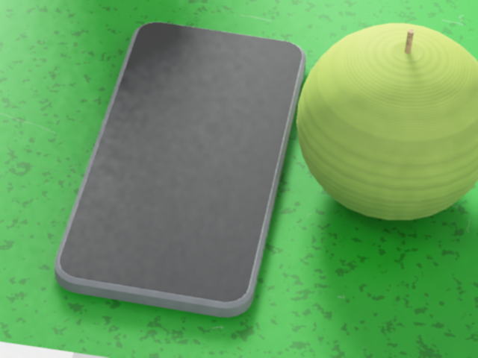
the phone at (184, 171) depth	27.0 inches
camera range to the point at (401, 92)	25.0 inches
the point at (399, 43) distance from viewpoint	25.6 inches
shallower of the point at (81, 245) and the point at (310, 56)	the point at (81, 245)
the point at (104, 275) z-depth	25.3 inches
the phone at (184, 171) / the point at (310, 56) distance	3.9 inches
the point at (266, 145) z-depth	27.5 inches
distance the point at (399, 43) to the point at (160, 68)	4.9 inches
